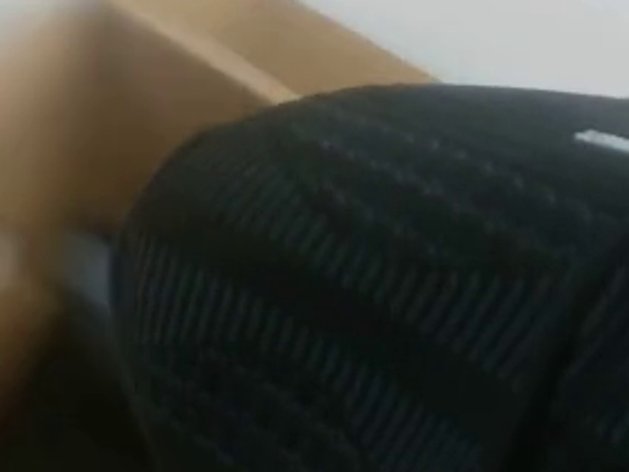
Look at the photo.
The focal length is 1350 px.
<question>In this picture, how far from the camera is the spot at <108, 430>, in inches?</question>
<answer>18.3</answer>
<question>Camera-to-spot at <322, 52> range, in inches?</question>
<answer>24.5</answer>
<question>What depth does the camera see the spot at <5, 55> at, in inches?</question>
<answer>16.3</answer>
